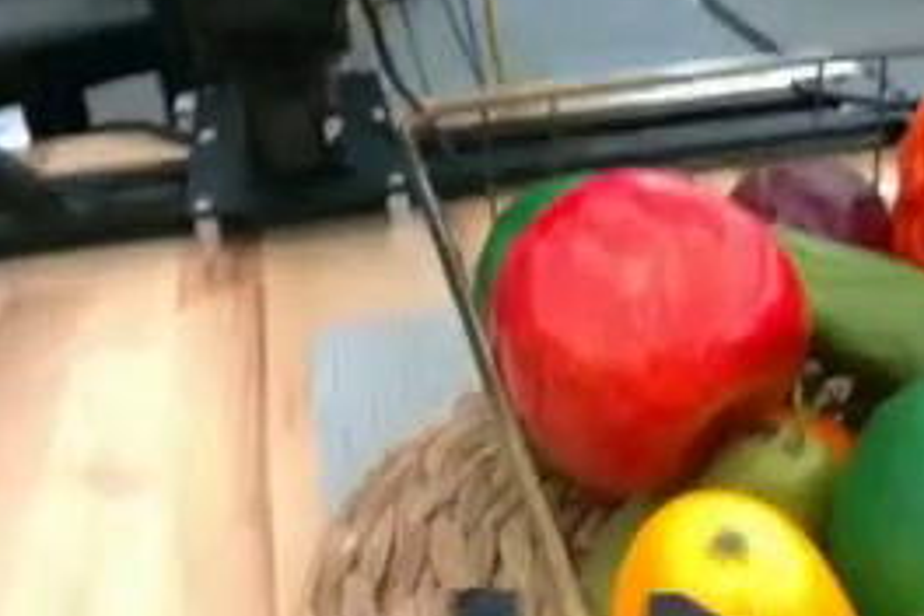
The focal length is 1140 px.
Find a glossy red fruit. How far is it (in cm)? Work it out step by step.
Position in the image: (649, 306)
Edges: (545, 210), (732, 433)
Apparent size = sqrt((732 - 545)^2 + (433 - 210)^2) = 291 px
Real size: about 7.2 cm
Depth = focal length * real size / apparent size = 1140 * 7.2 / 291 = 28.2 cm
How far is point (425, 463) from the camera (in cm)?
44.1
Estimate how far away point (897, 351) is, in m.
0.31
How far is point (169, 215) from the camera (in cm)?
63.8
